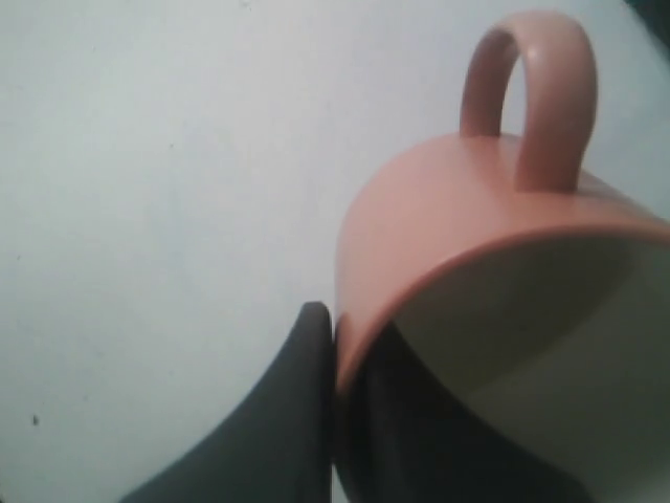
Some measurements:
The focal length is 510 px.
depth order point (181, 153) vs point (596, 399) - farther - Point (181, 153).
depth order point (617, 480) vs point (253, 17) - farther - Point (253, 17).
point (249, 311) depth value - 0.230 metres.
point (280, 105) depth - 0.227 metres.
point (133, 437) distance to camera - 0.236 metres.
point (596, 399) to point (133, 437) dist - 0.195 metres.
